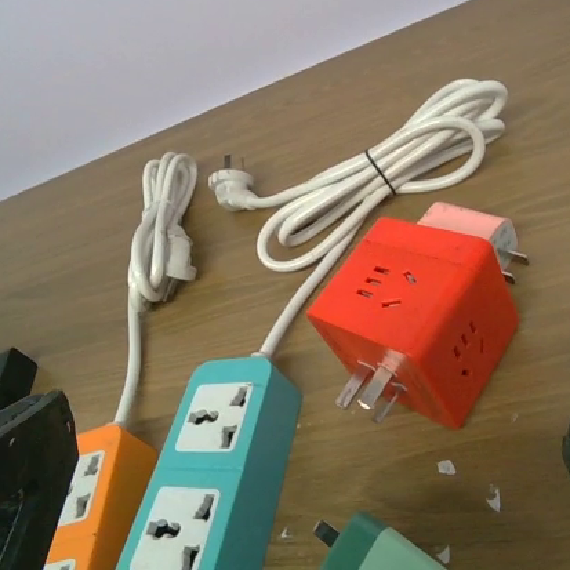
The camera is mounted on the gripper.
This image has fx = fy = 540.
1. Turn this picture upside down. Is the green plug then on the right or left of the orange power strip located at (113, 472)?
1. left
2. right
1
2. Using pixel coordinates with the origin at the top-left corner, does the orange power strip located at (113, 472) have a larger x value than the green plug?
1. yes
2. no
2
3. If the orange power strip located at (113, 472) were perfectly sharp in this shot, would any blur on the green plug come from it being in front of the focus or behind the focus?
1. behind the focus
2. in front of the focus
2
